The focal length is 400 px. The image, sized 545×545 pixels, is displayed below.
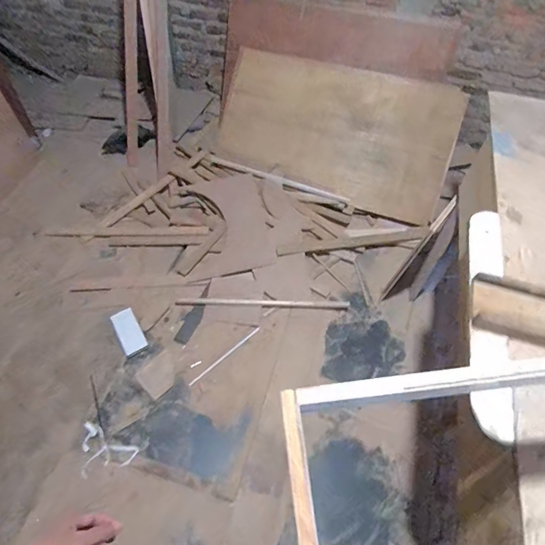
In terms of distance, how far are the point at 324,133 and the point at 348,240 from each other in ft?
2.432

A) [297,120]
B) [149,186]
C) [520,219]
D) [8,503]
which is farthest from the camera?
[297,120]

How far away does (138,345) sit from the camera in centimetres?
161.3

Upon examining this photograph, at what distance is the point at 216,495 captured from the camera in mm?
1311

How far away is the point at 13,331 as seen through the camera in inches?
64.81

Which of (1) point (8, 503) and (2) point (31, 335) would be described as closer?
(1) point (8, 503)

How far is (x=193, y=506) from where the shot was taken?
1293 mm

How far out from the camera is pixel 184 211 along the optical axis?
2011 millimetres

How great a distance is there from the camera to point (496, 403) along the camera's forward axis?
2.349 feet

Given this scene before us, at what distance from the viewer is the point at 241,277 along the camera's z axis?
179.7cm

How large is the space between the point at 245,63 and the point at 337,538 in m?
2.311

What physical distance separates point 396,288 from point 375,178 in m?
0.663

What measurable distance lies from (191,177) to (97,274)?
2.283 ft

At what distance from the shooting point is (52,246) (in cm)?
191.6

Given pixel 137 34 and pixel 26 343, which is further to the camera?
pixel 137 34

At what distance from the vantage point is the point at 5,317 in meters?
1.673

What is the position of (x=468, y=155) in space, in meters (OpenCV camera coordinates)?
(1.032, -0.617, 2.092)

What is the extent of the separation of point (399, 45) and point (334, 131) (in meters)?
0.516

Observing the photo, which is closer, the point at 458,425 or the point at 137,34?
the point at 458,425

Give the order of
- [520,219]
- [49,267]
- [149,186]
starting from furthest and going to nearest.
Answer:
[149,186]
[49,267]
[520,219]

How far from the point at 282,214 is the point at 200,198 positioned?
43.2cm

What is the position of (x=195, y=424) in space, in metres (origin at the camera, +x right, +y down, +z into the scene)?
(-0.277, 0.552, 1.437)

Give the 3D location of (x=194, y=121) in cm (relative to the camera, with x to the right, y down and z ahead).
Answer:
(-49.4, -96.5, 252.9)
